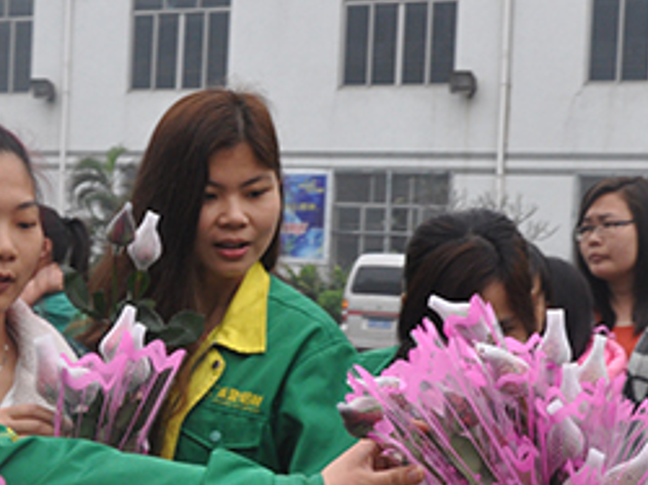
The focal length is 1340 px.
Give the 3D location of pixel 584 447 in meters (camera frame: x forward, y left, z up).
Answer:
(1.70, -0.33, -0.26)

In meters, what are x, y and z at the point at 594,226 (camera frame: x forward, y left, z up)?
(3.90, -0.78, 0.04)

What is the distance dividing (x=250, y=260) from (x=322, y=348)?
0.21 m

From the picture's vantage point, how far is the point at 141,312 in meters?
2.27

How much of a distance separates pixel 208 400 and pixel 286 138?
19.1 meters

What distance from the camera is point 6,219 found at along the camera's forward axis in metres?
2.22

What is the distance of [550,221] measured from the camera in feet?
65.1

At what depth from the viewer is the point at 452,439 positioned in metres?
1.76

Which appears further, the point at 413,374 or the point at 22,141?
the point at 22,141

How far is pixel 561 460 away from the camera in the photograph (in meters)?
1.73

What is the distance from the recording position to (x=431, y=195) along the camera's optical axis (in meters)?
20.6

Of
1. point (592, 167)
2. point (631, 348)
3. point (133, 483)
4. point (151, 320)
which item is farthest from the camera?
point (592, 167)

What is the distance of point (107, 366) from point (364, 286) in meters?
16.6

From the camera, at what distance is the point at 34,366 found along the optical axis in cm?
224

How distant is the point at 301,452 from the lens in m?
2.20

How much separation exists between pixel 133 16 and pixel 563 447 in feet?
69.7

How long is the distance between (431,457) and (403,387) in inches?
4.2

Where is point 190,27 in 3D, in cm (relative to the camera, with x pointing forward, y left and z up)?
(2205, 217, 348)

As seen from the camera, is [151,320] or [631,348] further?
[631,348]

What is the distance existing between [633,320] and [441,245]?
4.69 feet

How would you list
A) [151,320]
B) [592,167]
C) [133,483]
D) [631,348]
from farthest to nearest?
[592,167] → [631,348] → [151,320] → [133,483]

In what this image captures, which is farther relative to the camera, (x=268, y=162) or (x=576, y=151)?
(x=576, y=151)

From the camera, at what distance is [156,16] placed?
22.2m
